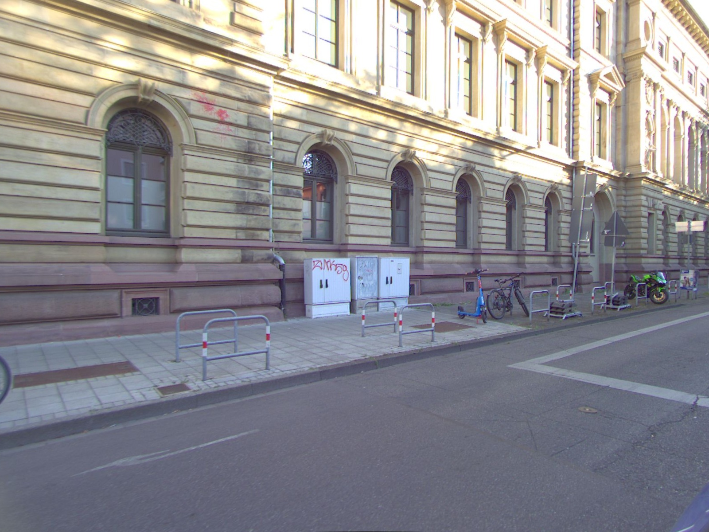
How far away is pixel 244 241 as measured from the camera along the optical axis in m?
9.59

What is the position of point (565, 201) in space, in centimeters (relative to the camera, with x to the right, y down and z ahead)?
(944, -280, 1930)

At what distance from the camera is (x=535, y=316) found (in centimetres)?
1117

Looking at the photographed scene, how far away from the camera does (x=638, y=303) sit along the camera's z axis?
14.7 meters

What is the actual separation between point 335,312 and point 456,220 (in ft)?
19.6

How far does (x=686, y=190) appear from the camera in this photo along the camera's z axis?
87.4 ft

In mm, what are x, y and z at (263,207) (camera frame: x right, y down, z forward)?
(-2038, -1272, 9989)

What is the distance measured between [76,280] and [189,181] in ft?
8.84

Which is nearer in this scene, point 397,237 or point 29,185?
point 29,185

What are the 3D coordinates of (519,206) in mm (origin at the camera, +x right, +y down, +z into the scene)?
(6736, -2346, 17658)

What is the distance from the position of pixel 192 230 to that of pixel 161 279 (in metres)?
1.14

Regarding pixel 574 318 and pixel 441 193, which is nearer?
pixel 574 318

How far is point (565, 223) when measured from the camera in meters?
19.3

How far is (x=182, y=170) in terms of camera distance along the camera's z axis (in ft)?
29.6

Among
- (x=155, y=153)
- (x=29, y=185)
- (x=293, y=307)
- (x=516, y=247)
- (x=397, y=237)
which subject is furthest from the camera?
(x=516, y=247)

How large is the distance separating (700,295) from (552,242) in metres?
6.64

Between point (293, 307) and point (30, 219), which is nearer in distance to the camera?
point (30, 219)

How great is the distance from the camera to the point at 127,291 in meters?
8.24

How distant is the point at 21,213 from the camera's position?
288 inches

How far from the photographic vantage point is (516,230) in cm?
1771

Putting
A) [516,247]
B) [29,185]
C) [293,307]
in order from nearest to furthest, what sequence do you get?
[29,185]
[293,307]
[516,247]

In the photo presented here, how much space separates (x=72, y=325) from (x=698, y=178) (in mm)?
36703

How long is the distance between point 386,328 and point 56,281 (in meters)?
5.90
